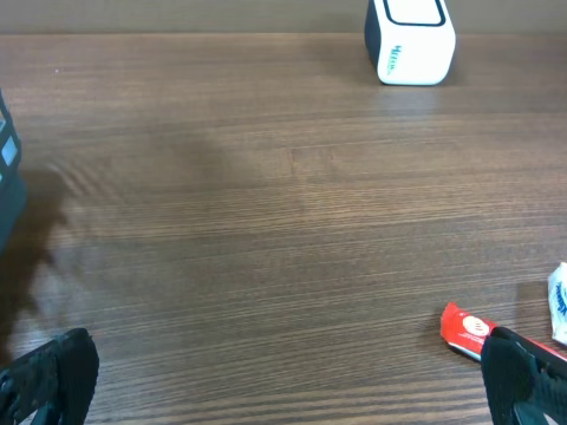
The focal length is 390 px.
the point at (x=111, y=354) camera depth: 22.7 cm
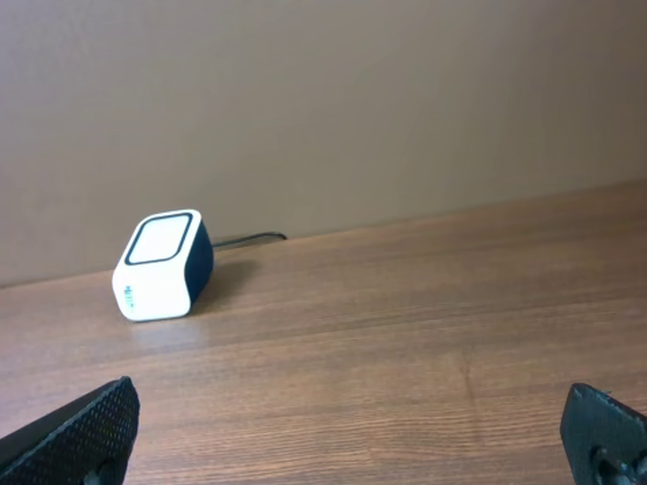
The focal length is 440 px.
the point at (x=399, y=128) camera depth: 57.0 cm
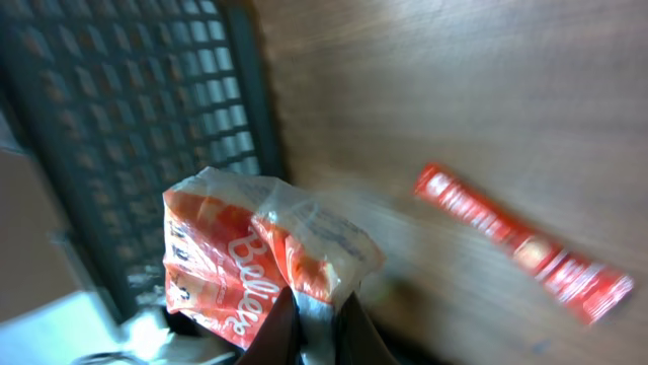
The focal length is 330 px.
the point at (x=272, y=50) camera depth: 42.0 cm
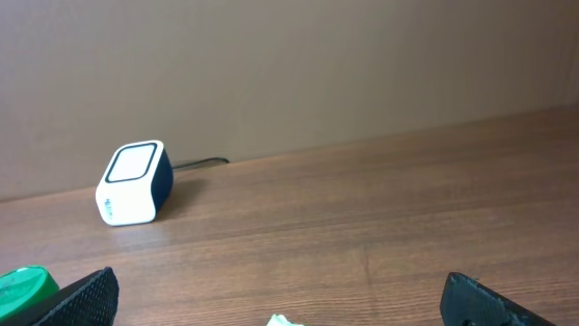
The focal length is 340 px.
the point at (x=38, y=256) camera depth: 46.6 cm
